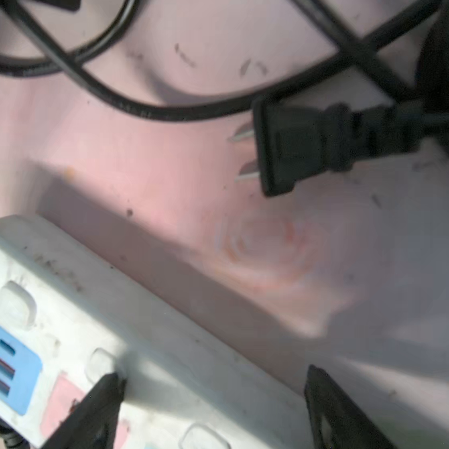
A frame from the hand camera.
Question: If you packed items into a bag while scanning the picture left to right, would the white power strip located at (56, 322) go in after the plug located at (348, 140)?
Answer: no

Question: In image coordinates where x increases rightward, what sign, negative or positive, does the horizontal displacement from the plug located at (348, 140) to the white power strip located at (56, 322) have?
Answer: negative

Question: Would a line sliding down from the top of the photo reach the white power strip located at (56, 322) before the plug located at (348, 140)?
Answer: no

